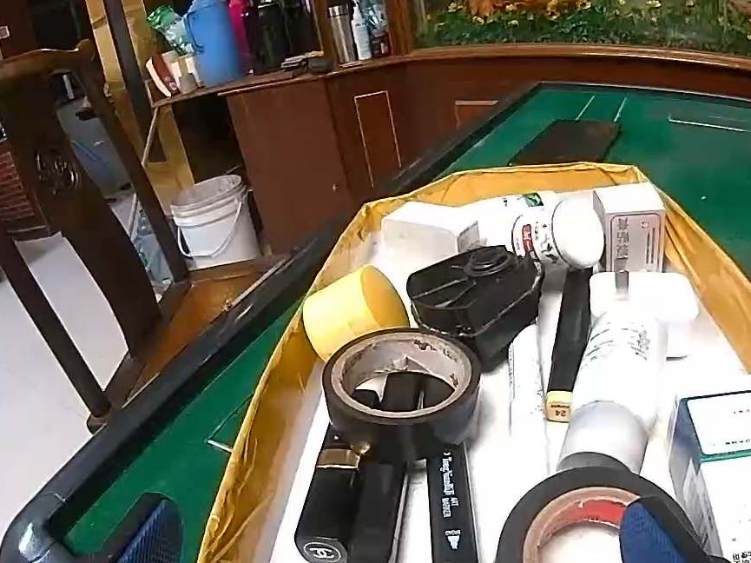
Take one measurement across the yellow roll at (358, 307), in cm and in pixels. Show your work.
Actual span ≈ 4.4 cm
Endpoints: (304, 331), (397, 291)
Apparent span = √((397 − 304)² + (331 − 291)²) = 101 px
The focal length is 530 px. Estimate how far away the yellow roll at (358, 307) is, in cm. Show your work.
Distance = focal length × actual span ÷ apparent span = 530 × 4.4 ÷ 101 = 23.1 cm
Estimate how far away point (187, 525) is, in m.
0.194
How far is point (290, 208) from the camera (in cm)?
174.5
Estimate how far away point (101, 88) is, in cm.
72.6
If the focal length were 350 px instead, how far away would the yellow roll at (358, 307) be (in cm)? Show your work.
Distance = focal length × actual span ÷ apparent span = 350 × 4.4 ÷ 101 = 15.2 cm
